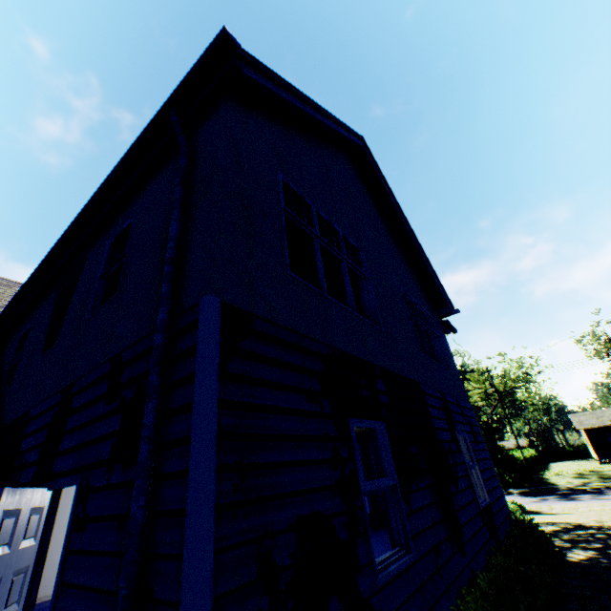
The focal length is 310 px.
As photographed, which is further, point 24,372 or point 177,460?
point 24,372

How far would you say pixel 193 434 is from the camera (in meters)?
2.21

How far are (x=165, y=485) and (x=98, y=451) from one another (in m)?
1.36

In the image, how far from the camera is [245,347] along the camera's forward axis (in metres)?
2.85

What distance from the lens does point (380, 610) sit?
9.60 ft

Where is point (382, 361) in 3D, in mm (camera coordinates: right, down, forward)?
(1359, 988, 5402)

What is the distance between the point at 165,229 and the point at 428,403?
19.7 feet

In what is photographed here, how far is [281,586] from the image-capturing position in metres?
2.21

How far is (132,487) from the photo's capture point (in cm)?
251

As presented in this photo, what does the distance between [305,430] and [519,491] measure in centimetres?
3692

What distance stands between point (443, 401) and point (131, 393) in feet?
23.0

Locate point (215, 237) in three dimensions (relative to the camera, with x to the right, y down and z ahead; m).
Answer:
(-0.92, -0.70, 3.12)

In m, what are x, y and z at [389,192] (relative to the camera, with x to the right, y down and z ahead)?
(2.86, -3.82, 10.33)

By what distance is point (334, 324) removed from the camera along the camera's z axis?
14.7 ft

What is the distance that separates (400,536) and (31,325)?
9105 mm

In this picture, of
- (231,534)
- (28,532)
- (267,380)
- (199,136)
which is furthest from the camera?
(199,136)

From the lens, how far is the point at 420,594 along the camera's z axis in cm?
356

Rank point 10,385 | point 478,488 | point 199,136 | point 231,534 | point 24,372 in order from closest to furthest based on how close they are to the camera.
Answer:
1. point 231,534
2. point 199,136
3. point 24,372
4. point 10,385
5. point 478,488

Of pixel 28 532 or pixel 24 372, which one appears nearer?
pixel 28 532

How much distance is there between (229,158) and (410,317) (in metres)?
6.42

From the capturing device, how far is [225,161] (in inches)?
151

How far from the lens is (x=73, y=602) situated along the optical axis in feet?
8.18
